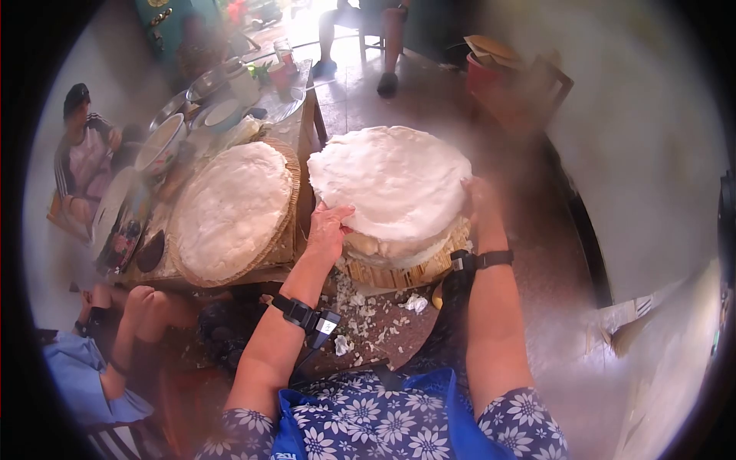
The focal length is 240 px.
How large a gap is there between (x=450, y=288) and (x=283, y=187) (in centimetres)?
40.3

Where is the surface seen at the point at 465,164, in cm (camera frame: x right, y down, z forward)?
(19.7, -14.7, 50.0)

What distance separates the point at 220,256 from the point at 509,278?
0.53m

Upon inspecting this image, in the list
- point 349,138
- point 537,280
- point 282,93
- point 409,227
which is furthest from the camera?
point 537,280

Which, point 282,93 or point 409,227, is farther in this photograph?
point 282,93

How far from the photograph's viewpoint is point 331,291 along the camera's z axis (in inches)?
33.15

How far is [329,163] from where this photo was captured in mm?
461

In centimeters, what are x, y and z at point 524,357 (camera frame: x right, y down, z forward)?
(20.5, 18.2, 24.7)

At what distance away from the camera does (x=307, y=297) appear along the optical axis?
33.6 centimetres

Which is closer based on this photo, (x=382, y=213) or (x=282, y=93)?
(x=382, y=213)

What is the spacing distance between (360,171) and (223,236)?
0.33 m

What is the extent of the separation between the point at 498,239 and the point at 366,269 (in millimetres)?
347

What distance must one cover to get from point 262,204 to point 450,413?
480 millimetres

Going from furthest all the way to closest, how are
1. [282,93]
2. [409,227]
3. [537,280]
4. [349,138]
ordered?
1. [537,280]
2. [282,93]
3. [349,138]
4. [409,227]

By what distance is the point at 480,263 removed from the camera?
0.37m

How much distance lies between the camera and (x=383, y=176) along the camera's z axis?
19.39 inches

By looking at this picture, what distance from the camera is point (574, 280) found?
2.745ft

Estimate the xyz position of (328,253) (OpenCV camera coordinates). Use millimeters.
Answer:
(-81, 39, 365)

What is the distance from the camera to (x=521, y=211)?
3.080 feet

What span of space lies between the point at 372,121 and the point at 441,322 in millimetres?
1170

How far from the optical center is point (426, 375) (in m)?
0.29

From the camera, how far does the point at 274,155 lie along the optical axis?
1.620 feet

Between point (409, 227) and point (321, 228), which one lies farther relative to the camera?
point (409, 227)
